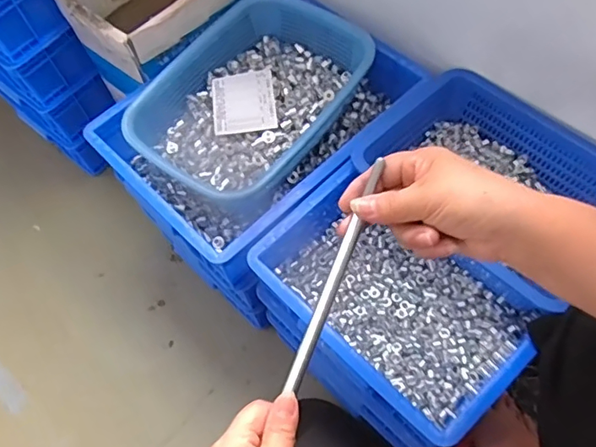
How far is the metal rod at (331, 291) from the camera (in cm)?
39.6
